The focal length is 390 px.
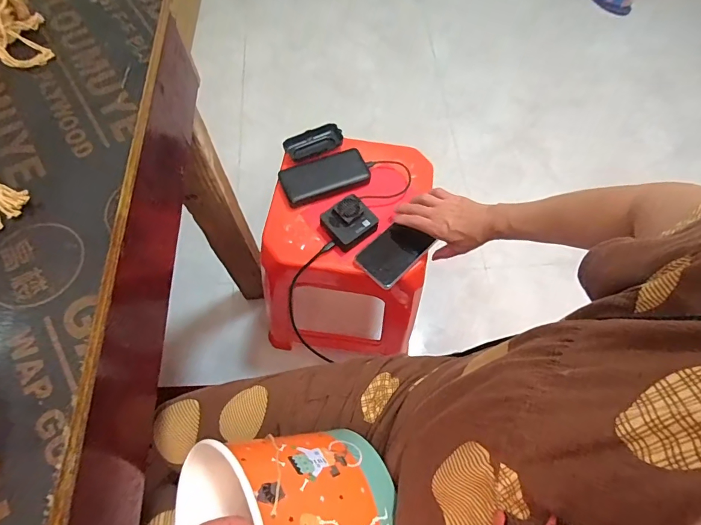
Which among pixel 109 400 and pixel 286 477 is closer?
pixel 286 477

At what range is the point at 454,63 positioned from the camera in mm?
1544

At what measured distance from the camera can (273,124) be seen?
137.4 centimetres

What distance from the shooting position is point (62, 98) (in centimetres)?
32.5

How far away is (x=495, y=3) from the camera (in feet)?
5.956

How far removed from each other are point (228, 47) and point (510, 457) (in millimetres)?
1513

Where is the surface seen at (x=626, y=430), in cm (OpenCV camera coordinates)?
(13.4, 8.2, 18.7)

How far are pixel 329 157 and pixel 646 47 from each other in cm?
180.1

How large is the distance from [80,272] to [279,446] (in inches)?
7.86

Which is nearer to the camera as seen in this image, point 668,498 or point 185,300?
point 668,498

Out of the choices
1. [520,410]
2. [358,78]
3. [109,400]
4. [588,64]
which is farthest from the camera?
[588,64]

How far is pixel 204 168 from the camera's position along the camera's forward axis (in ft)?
1.903

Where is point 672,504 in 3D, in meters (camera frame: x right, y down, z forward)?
(0.135, 0.101, 0.161)

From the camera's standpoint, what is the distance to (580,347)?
236mm

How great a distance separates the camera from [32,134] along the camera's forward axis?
30.9 centimetres

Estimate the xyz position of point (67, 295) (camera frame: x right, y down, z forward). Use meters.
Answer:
(-0.188, 0.022, 0.257)

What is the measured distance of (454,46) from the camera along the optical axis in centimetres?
162.2

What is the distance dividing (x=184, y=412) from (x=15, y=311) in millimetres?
246

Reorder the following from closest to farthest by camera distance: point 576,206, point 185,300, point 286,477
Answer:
point 286,477 → point 576,206 → point 185,300

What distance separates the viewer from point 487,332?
1.096 m

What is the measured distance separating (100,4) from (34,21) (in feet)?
0.190

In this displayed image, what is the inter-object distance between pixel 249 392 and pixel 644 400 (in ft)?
1.240

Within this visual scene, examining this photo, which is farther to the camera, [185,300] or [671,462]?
[185,300]
